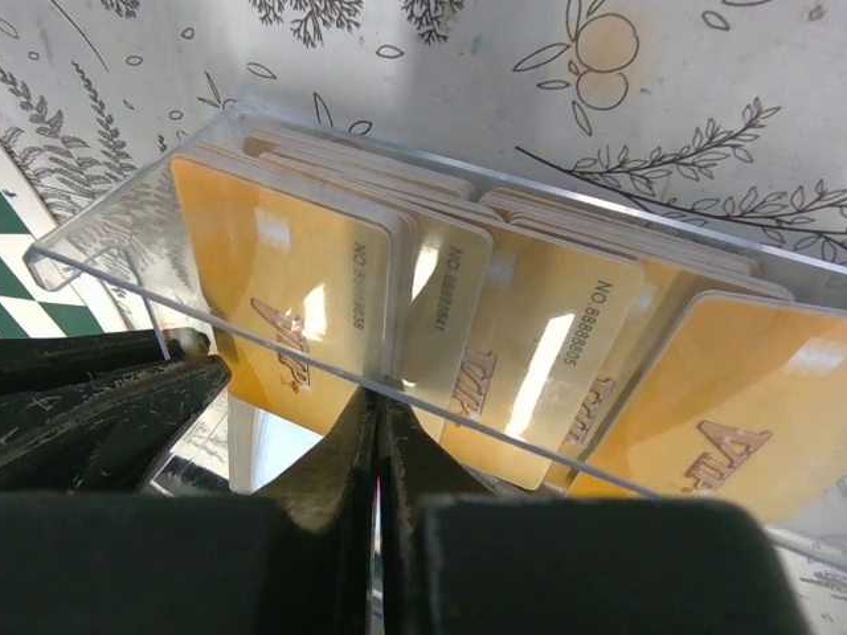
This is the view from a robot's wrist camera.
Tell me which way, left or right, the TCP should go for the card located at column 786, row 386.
right

